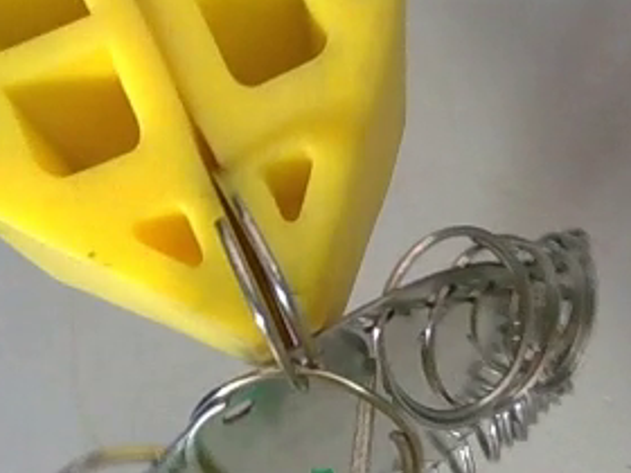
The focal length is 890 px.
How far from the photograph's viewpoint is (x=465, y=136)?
0.37 m

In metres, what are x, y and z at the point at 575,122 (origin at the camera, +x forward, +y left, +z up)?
(0.366, -0.108, 0.047)

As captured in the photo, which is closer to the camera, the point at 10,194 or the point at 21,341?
the point at 10,194

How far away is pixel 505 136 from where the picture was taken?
36.5 cm

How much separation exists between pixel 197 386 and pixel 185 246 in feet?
0.75

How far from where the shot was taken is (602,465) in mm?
281

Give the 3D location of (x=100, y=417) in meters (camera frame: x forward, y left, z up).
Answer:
(0.305, 0.074, -0.063)

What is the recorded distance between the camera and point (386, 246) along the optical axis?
0.34 meters

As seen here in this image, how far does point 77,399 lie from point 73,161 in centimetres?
23.4

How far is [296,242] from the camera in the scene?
3.36 inches

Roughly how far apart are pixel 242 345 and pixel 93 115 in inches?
1.07

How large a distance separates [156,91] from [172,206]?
0.01 m

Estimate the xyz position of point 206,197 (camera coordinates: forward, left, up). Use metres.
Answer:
(0.083, 0.010, 0.004)

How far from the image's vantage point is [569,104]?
0.37 meters

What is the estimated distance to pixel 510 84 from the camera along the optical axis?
382 mm

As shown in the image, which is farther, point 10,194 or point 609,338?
point 609,338

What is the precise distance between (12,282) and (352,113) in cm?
28.5

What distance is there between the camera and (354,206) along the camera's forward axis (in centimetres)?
9.0

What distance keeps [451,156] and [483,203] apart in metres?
0.03

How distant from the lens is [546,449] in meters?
0.29
